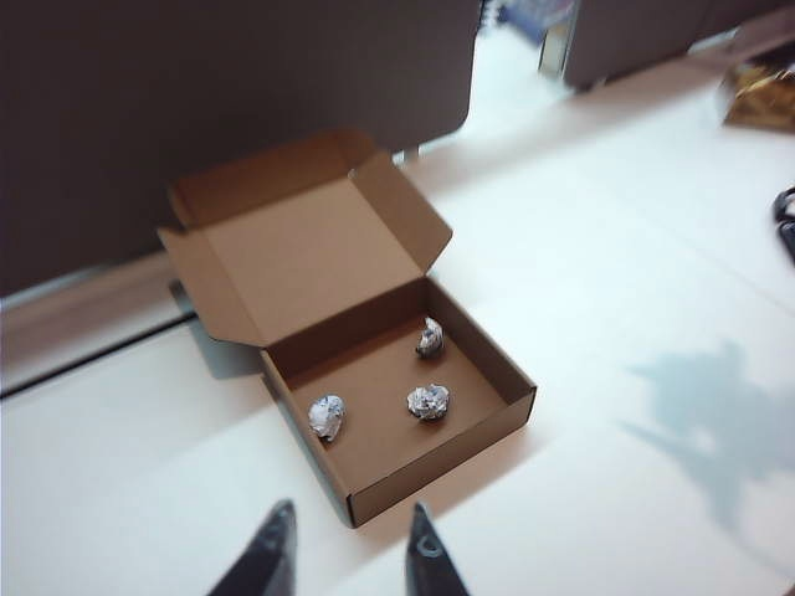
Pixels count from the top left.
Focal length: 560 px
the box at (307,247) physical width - 231 mm
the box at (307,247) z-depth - 644 mm
